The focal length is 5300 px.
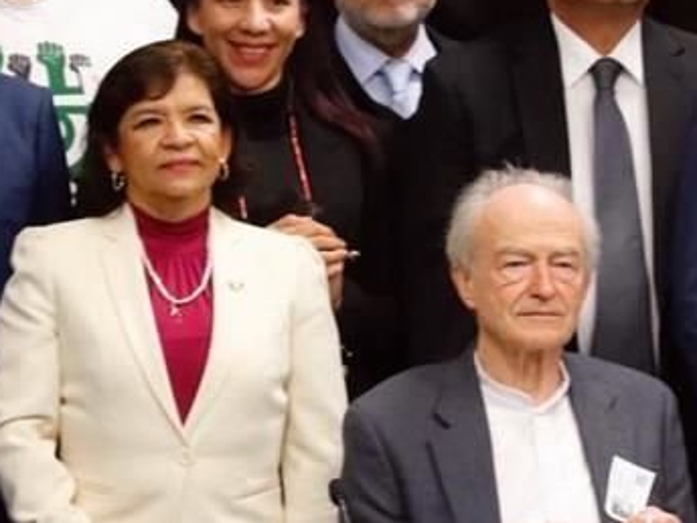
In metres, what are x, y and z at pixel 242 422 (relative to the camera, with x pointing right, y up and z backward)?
(-0.14, -0.21, -7.01)

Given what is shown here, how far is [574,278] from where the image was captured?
665 centimetres

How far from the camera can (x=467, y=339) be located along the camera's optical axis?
7.56 meters

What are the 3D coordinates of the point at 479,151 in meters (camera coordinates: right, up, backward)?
(0.19, 0.16, -7.73)

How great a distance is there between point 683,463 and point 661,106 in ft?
3.94

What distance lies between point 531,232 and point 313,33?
176 centimetres

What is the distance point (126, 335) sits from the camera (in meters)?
6.99

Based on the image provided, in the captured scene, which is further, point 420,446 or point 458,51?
point 458,51

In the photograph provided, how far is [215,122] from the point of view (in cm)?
712

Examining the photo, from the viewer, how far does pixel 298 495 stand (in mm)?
7077

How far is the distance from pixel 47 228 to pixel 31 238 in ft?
0.16

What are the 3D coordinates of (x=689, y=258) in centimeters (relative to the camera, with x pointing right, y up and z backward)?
(48, 0, -744)

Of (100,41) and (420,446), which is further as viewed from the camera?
(100,41)

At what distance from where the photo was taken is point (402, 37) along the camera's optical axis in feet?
27.8

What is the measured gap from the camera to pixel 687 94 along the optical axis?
791 centimetres

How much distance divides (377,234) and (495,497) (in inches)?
58.2

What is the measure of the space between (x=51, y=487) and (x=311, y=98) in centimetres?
143

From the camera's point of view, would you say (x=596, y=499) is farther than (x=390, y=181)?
No

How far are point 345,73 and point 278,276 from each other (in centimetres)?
126

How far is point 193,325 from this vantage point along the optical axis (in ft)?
23.2

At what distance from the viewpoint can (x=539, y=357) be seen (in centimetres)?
668
